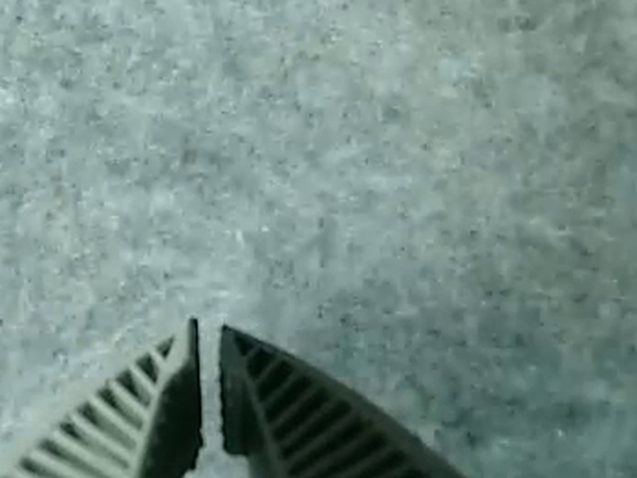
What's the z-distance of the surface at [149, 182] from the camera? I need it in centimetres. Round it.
That's 14 cm.
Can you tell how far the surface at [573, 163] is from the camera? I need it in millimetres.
Approximately 142 mm.
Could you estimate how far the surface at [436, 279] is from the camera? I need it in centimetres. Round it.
The camera is 14 cm from the surface at [436, 279].
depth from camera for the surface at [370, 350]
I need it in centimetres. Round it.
Depth: 14 cm.
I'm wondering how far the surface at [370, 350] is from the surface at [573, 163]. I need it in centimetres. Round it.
Roughly 5 cm in a straight line.
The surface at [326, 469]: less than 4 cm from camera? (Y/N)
N
